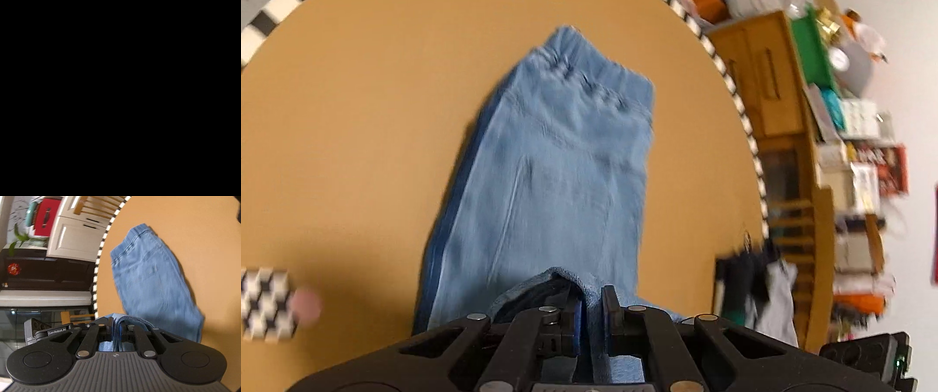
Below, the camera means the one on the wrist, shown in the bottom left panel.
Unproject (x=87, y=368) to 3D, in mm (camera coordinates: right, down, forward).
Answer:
(-14, 37, 46)

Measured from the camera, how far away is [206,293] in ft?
0.57

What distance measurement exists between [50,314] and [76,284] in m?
0.82

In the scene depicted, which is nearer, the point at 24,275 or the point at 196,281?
the point at 196,281

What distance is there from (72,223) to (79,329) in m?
1.08

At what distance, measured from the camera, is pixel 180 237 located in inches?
8.46

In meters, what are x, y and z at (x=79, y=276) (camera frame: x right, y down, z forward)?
(-0.652, -0.341, 1.920)

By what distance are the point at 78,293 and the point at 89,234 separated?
1.35 meters

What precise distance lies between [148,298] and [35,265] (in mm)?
1775

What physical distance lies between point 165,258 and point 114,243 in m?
0.27

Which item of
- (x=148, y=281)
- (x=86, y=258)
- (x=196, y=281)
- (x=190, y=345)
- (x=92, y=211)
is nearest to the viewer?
(x=190, y=345)

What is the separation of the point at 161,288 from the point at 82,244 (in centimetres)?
105.9

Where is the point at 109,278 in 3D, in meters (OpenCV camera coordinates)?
(-0.027, -0.065, 0.455)

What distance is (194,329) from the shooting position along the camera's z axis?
0.17 meters

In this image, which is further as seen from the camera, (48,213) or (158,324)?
(48,213)

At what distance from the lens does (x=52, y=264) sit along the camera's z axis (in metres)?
1.51

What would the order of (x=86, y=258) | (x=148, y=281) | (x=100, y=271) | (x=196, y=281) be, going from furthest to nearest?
(x=86, y=258) > (x=100, y=271) > (x=148, y=281) > (x=196, y=281)

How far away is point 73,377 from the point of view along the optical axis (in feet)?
0.12

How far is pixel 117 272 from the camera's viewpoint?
0.35 metres

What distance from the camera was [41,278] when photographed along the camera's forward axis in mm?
1576

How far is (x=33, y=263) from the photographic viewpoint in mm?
1312

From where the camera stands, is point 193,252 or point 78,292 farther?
point 78,292

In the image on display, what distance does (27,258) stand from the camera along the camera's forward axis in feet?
3.89
